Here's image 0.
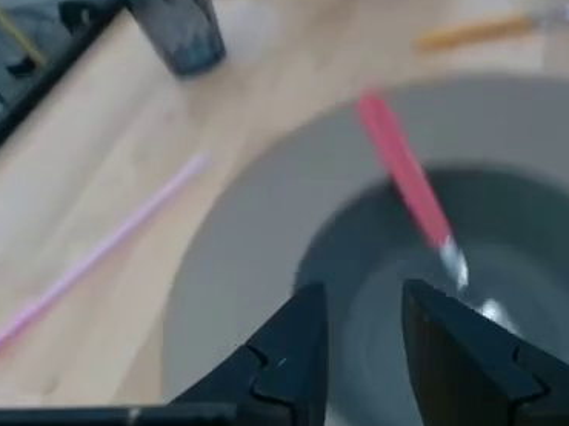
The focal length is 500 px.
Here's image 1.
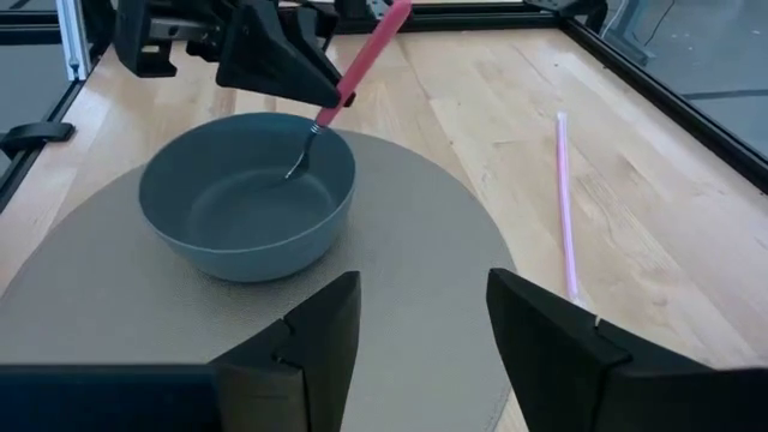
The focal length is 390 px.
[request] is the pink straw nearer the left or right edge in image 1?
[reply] right
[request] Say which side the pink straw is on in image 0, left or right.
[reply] left
